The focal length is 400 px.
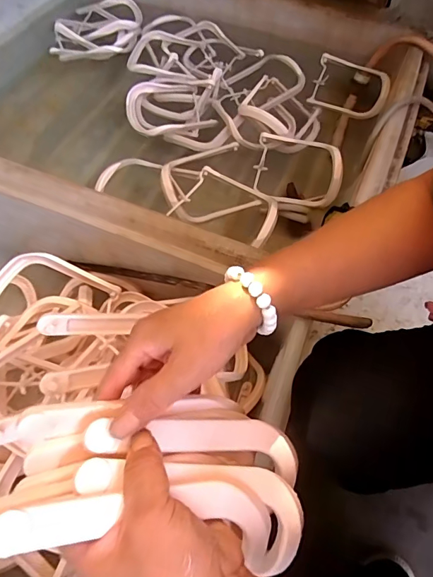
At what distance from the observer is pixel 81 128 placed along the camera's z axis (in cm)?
101.7

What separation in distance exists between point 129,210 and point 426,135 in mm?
924

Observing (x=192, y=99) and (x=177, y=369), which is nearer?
(x=177, y=369)

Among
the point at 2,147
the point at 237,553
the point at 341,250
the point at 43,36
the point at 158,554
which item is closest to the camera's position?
the point at 158,554

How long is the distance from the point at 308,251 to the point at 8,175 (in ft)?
2.103

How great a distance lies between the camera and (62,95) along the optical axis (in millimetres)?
1093

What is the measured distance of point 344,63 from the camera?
99.6 cm

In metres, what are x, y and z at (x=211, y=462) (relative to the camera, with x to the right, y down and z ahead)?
(0.001, 0.126, 0.324)

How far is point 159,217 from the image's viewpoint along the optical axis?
26.55 inches

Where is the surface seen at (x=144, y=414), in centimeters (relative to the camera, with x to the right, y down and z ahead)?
(-4.4, 8.0, 28.8)

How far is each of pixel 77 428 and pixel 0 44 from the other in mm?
1136

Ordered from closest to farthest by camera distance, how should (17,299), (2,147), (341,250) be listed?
(341,250) → (17,299) → (2,147)

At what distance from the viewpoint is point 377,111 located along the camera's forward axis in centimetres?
94.1

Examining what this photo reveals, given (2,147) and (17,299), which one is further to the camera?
(2,147)

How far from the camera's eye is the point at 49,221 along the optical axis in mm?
770

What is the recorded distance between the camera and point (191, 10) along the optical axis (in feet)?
3.636

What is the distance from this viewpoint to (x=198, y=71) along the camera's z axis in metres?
1.025

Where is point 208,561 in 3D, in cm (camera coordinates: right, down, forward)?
(-0.1, 14.9, 24.8)

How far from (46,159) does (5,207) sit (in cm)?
28.5

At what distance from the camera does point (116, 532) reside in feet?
0.869

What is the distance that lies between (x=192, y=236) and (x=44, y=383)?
30.6 centimetres

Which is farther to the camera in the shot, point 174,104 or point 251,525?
point 174,104

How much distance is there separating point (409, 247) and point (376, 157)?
46.9 centimetres
